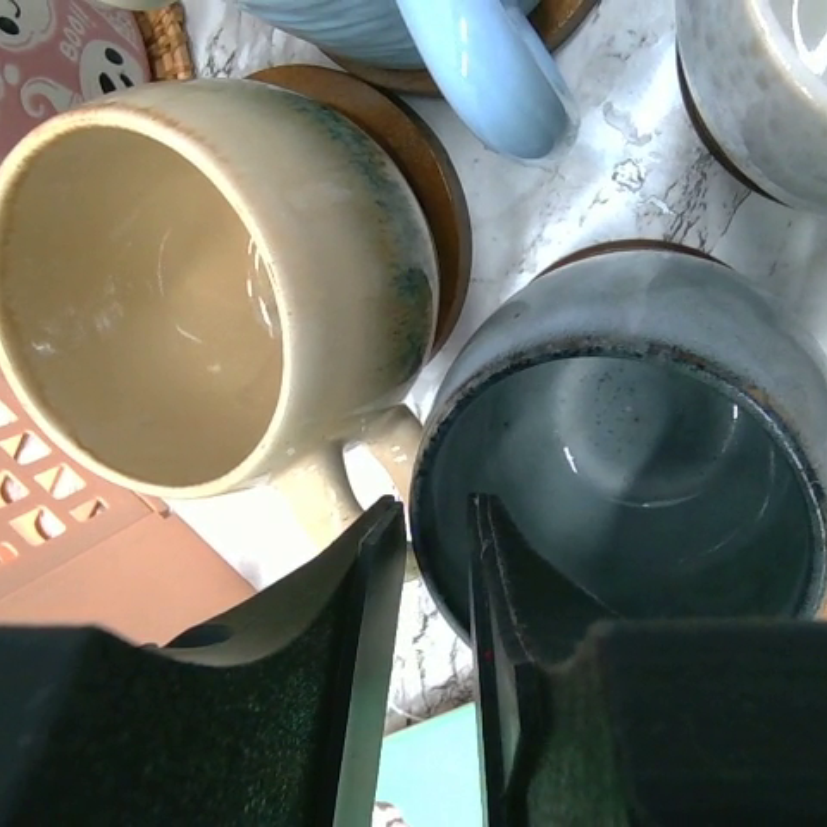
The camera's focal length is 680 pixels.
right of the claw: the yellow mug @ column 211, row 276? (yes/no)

No.

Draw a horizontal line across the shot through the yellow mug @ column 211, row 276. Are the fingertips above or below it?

In the shot, the fingertips are below the yellow mug @ column 211, row 276.

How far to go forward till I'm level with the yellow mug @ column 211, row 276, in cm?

It's 8.8cm.

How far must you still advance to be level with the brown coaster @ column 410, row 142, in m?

Roughly 0.109m ahead of the tips.

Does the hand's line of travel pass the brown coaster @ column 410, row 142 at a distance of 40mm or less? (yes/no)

Yes.

